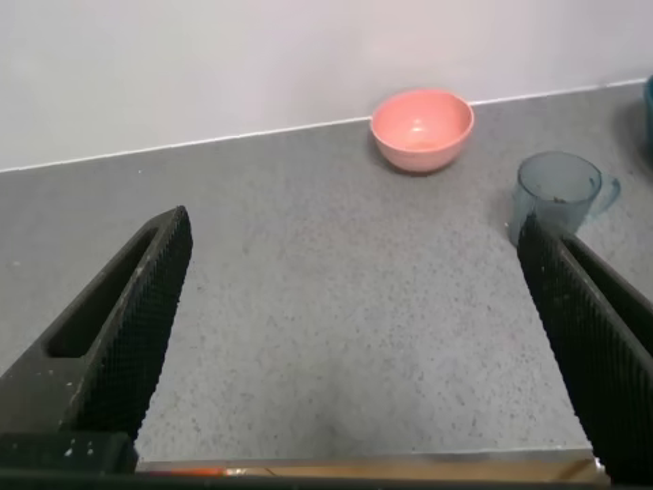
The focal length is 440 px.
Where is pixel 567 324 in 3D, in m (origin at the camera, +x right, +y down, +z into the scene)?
(0.055, 0.018, 0.101)

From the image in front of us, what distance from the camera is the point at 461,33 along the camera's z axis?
2.215 ft

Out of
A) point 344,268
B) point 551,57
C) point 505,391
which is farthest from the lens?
point 551,57

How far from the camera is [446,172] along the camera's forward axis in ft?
2.198

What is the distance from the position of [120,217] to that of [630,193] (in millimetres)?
763

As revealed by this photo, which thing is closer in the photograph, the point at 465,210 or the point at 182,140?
the point at 465,210

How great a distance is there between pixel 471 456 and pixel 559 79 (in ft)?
2.016

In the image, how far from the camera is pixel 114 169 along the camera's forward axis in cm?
81.4

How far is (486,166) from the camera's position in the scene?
0.664 metres

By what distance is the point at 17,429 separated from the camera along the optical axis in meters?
0.064

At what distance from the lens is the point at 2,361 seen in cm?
58.0

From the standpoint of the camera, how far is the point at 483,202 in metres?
0.622

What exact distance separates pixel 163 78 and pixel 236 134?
153 millimetres

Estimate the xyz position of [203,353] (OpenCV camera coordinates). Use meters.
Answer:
(-0.154, 0.135, 0.544)

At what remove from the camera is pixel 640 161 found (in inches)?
24.43

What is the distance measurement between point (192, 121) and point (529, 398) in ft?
2.234

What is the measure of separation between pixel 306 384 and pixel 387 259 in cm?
19.6

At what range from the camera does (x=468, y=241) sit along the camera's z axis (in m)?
0.585

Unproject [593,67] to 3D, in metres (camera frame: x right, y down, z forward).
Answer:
(0.431, -0.286, 0.712)

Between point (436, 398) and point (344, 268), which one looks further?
point (344, 268)

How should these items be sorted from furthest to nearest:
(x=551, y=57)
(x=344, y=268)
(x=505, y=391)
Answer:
(x=551, y=57) → (x=344, y=268) → (x=505, y=391)

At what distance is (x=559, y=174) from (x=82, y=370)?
552 millimetres

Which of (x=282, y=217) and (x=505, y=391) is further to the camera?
(x=282, y=217)
